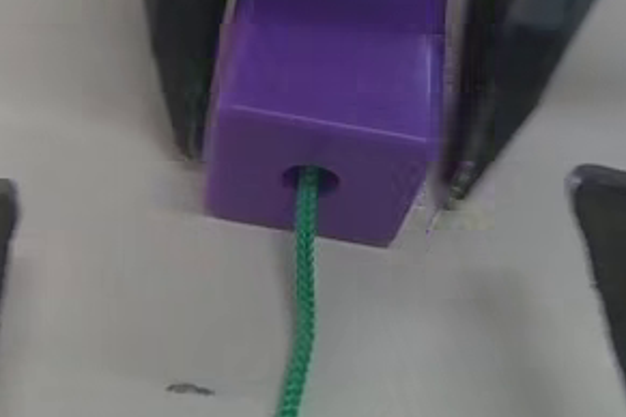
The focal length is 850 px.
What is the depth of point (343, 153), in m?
0.106
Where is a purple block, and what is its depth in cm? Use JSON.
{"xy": [323, 119], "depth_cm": 10.4}
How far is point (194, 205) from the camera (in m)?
0.125
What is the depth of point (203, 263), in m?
0.120
